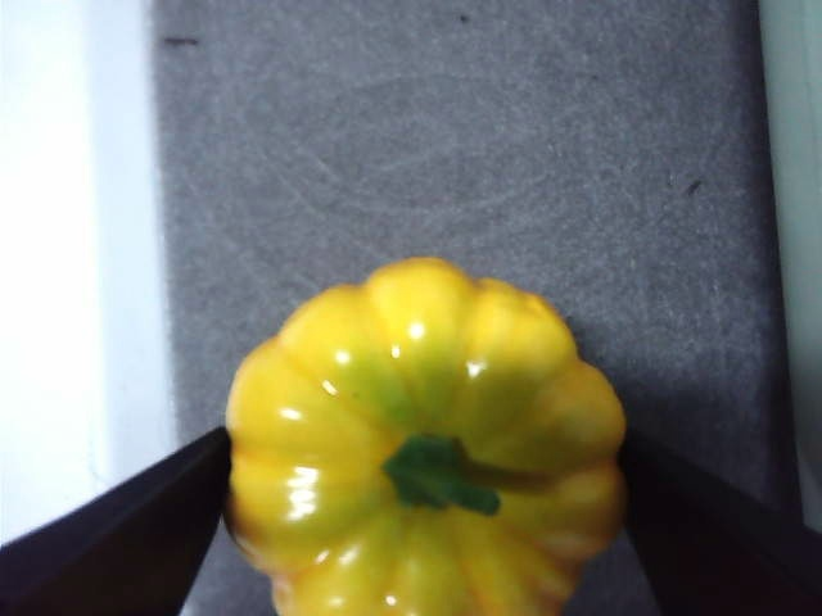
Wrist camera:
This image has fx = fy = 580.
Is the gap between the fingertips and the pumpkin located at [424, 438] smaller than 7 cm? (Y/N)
Y
